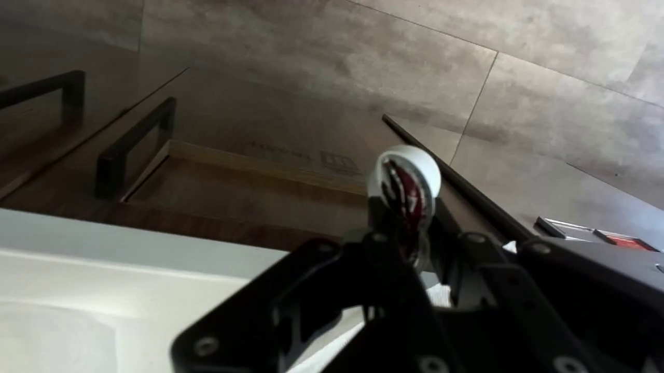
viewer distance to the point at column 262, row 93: 81.1 cm
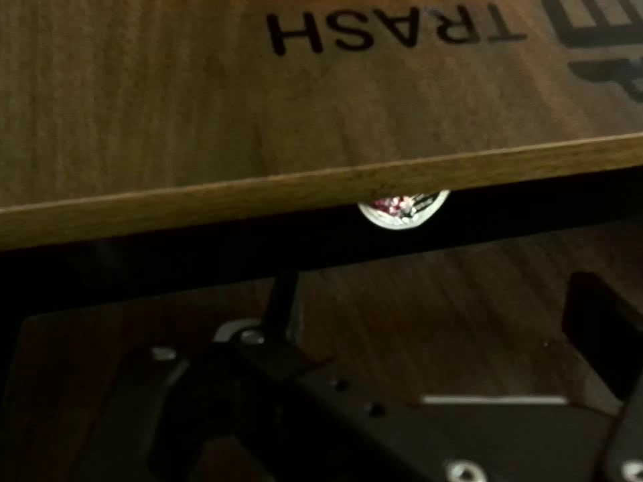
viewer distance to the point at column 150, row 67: 13.5 cm
